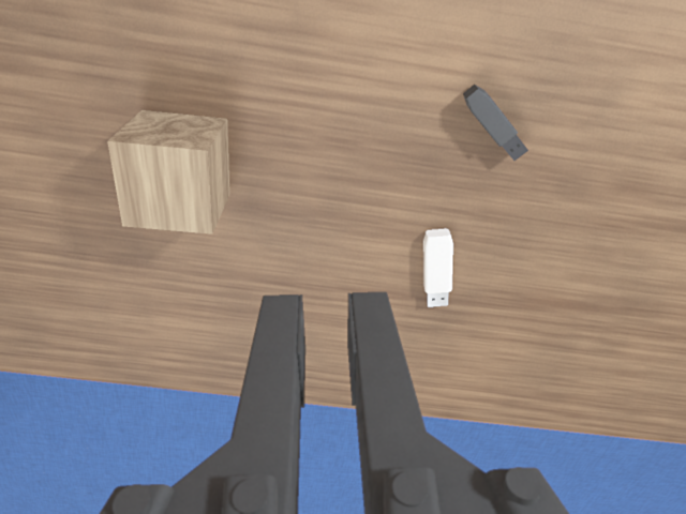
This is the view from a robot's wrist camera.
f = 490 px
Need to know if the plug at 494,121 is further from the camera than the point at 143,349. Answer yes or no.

no

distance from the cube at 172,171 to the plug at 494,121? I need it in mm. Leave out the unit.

144

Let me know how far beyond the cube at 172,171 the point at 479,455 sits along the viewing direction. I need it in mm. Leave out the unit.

1599

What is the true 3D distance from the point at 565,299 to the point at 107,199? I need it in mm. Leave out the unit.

268

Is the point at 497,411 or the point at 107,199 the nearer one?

point at 107,199

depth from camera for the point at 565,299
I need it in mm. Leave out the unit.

295

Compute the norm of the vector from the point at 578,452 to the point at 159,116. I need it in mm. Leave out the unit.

1991

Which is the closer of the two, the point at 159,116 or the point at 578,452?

point at 159,116

